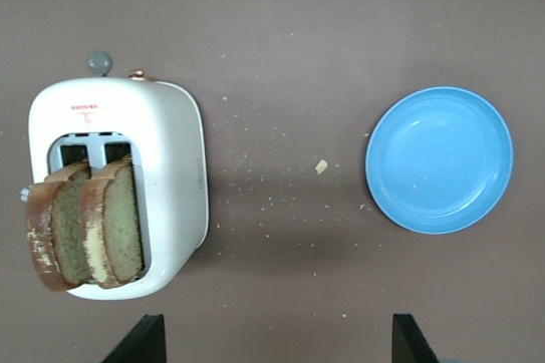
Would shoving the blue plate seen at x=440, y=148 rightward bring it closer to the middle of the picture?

no

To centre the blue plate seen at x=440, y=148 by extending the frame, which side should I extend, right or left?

right

